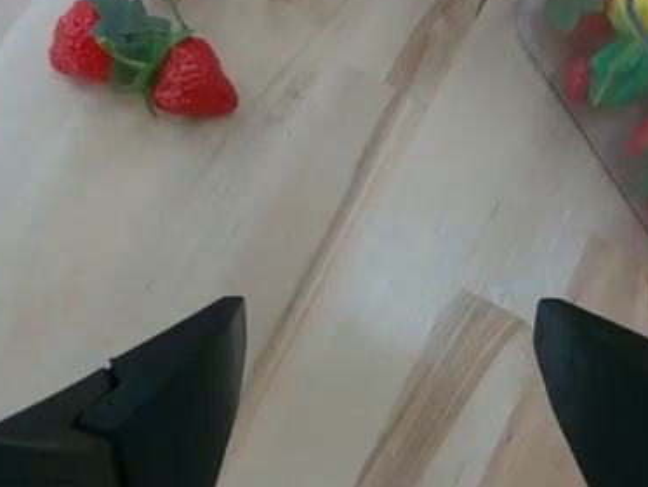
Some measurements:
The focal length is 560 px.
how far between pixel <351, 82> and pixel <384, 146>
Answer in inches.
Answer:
1.3 in.
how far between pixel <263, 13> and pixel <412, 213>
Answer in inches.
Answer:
4.4 in.
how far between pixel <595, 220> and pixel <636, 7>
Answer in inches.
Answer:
3.4 in.
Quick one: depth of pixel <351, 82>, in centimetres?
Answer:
24.6 cm.
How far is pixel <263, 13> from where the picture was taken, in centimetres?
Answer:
25.0 cm.
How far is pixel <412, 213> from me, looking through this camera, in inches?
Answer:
9.4 in.
